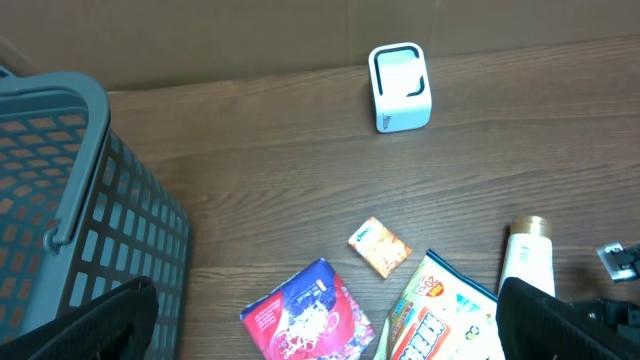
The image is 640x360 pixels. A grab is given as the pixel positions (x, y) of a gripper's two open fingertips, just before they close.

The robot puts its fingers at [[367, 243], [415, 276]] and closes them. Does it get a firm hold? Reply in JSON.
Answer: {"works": false, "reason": "finger_hits_object"}

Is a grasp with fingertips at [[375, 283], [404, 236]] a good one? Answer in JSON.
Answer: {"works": true}

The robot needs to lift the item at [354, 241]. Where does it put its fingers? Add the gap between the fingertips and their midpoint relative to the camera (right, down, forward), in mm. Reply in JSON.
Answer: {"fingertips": [[361, 267], [395, 230]], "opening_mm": 75, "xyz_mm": [84, 100, 476]}

